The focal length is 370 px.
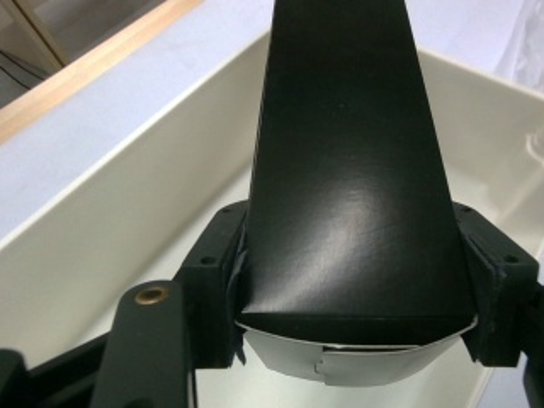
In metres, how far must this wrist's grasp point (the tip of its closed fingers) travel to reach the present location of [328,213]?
0.026

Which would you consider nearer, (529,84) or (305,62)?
(305,62)

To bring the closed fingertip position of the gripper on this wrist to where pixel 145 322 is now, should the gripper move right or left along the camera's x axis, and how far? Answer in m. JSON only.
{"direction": "left", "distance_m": 0.042}

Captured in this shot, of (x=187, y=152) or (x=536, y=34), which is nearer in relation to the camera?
(x=187, y=152)

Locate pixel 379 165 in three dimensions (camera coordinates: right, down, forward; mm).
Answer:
(28, -10, 93)

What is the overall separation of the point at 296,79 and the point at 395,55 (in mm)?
39

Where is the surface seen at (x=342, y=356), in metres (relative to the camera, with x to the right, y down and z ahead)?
(0.015, 0.033, 0.078)

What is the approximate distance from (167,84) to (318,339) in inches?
12.61

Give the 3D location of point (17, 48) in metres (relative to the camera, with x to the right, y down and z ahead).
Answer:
(-0.845, -0.521, 1.318)

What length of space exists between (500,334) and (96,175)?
0.195m

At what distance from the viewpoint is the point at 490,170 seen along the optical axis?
0.757 feet

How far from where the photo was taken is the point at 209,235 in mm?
87

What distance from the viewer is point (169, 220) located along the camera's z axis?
25.2 centimetres

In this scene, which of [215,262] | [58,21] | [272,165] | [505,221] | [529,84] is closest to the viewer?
[215,262]

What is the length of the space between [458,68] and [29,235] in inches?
9.55

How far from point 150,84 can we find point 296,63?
0.846ft

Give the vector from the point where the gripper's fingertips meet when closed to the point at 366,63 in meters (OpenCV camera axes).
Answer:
(0.012, -0.056, 0.013)

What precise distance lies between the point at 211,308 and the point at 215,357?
0.012 meters

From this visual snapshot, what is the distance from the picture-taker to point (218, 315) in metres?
0.075

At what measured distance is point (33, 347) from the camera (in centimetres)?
22.2

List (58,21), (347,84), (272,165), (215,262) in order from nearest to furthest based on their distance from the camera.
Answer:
(215,262) < (272,165) < (347,84) < (58,21)

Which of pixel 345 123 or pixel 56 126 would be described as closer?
pixel 345 123

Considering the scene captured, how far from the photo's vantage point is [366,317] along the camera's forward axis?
0.244 feet

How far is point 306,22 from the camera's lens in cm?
14.7

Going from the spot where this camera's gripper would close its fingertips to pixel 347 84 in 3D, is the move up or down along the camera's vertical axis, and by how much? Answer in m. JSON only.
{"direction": "up", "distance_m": 0.046}

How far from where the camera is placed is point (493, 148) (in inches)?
8.57

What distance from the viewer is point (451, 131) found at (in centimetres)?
23.1
